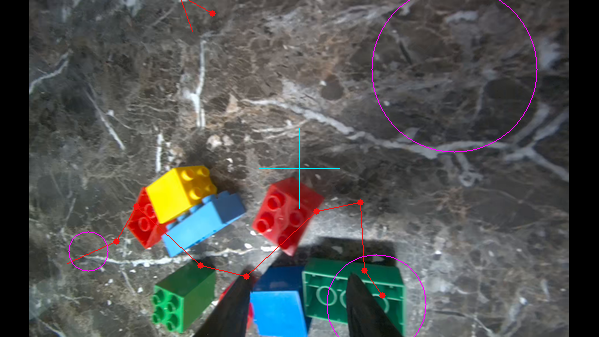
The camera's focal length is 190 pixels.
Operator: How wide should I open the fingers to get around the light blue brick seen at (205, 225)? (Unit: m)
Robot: 0.022
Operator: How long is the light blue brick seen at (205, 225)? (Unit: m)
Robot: 0.072
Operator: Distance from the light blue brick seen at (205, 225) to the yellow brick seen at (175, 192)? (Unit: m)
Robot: 0.035
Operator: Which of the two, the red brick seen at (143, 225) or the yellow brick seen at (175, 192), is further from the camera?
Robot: red brick
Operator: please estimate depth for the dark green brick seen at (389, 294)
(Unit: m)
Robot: 0.118
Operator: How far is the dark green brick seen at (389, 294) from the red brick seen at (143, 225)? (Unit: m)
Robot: 0.218
